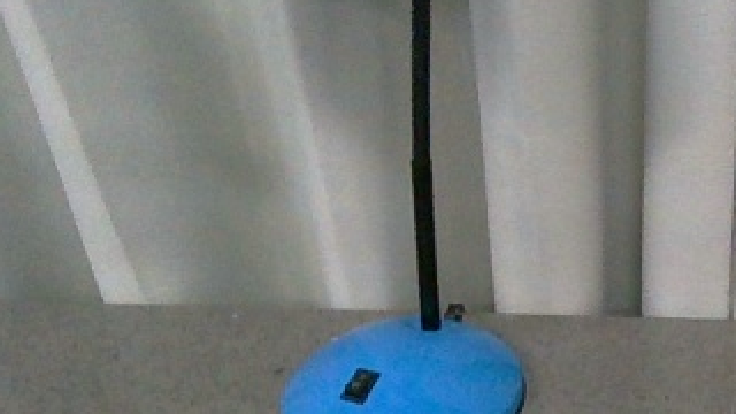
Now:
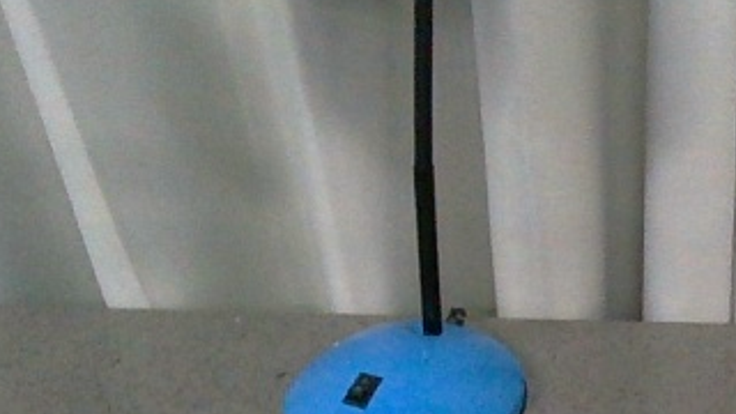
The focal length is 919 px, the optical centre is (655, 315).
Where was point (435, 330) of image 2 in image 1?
[434, 325]
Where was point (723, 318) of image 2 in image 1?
[722, 313]
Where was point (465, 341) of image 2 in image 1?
[464, 337]
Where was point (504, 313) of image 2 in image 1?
[503, 309]
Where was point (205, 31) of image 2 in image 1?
[202, 25]
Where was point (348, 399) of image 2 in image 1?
[346, 394]
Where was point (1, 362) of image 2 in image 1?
out of view
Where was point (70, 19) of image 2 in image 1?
[66, 14]
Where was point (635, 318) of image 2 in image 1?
[634, 313]
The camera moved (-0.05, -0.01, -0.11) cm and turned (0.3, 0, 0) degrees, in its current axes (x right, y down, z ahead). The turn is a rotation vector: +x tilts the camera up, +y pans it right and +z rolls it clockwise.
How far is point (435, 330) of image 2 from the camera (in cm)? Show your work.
In image 1: (434, 325)
Lens distortion: small
Corrected for the turn = (434, 325) rotated by (-0.3, 0, 0) degrees = (434, 330)
Shift in x = 434 - 435 = -1 px, too small to triangulate
Estimated depth ≈ 55.8 cm
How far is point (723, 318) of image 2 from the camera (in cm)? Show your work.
In image 1: (722, 313)
Lens distortion: small
Corrected for the turn = (722, 313) rotated by (-0.3, 0, 0) degrees = (722, 318)
Shift in x = 722 - 723 = -1 px, too small to triangulate
Estimated depth ≈ 63.0 cm
